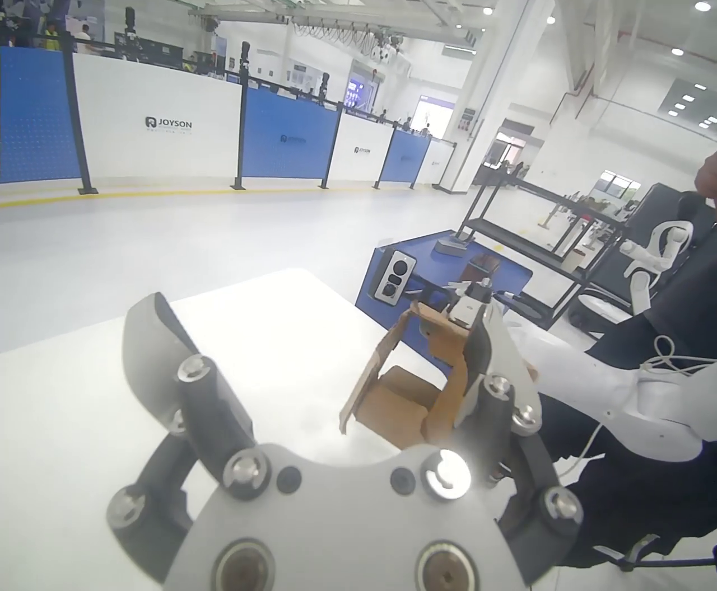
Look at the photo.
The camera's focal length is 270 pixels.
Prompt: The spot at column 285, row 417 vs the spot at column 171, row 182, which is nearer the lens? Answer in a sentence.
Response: Looking at the spot at column 285, row 417 and the spot at column 171, row 182, the camera sits closer to the spot at column 285, row 417.

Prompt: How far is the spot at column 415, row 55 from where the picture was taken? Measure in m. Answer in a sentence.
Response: Seen from the camera, the spot at column 415, row 55 lies at a depth of 5.76 m.

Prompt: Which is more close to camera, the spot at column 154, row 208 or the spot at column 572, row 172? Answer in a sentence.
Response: Between the spot at column 154, row 208 and the spot at column 572, row 172, the one closer to the camera is the spot at column 154, row 208.

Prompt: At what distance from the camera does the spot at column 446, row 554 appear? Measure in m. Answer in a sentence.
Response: From the look of it, the spot at column 446, row 554 is 0.05 m from the camera.

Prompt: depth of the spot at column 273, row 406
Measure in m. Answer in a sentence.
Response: From the viewpoint of this photo, the spot at column 273, row 406 is 0.50 m away.

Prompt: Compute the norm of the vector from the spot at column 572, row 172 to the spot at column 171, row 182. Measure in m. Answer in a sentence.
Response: The distance separating the spot at column 572, row 172 and the spot at column 171, row 182 is roughly 7.88 m.

